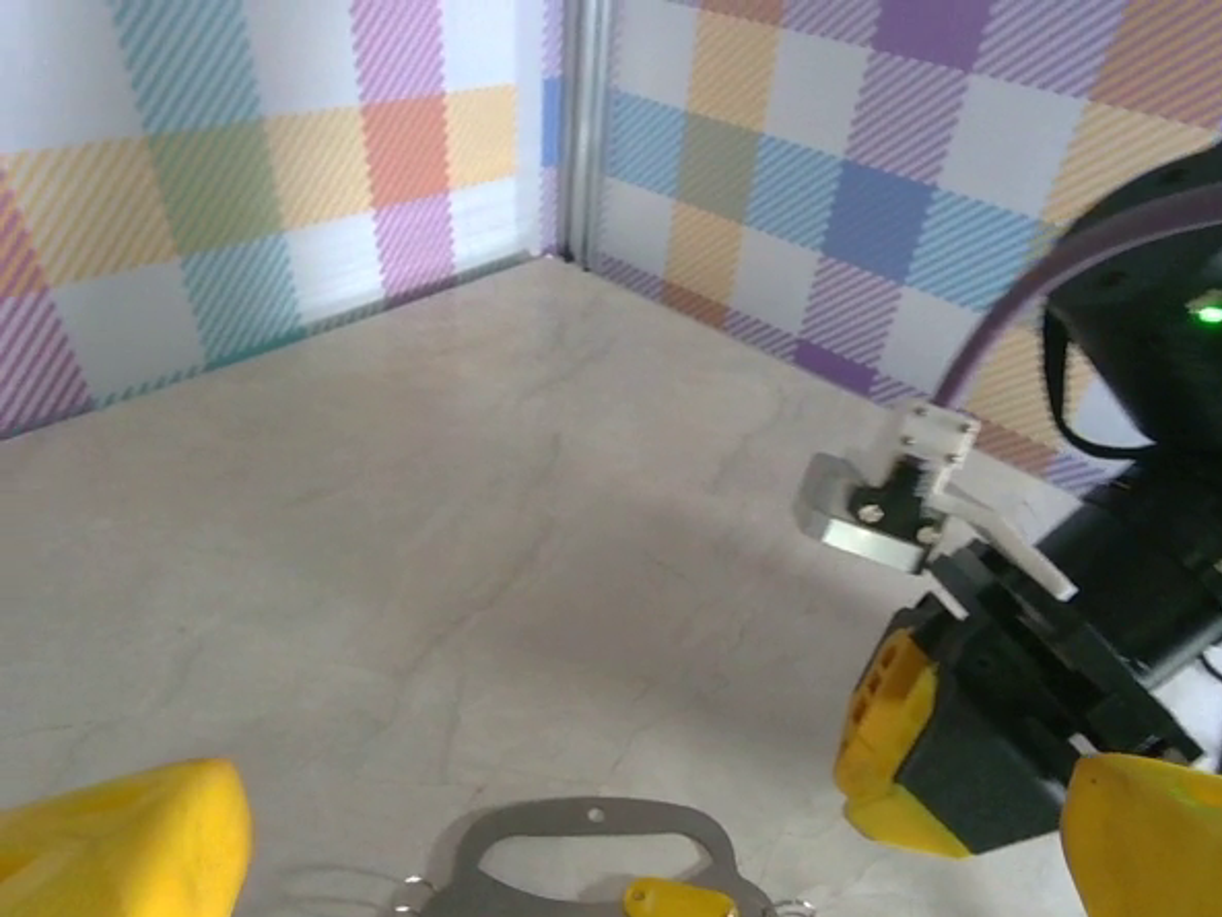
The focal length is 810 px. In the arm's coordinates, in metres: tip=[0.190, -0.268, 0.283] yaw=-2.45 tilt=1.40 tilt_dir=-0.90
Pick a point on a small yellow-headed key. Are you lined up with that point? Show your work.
Small yellow-headed key: at (666, 905)
Where the gripper would land if lowered straight down: below the image
Error right in the image ≈ 0.038 m
Error up in the image ≈ 0.121 m
Image right, in the arm's axes = (cos(yaw), sin(yaw)) = (cos(-2.45), sin(-2.45)) = (-0.770, -0.638)
Image up, in the arm's axes = (-sin(yaw), cos(yaw)) = (0.638, -0.770)
Move = error right * image right + error up * image up = 0.038 * (-0.770, -0.638) + 0.121 * (0.638, -0.770) = (0.048, -0.117) m
New position = tip + move = (0.190, -0.268) + (0.048, -0.117) = (0.238, -0.385) m
Length of the move = sqrt(0.048^2 + (-0.117)^2) = 0.126 m
Lined up (within 0.02 m)? 0.126 >= 0.02, so no
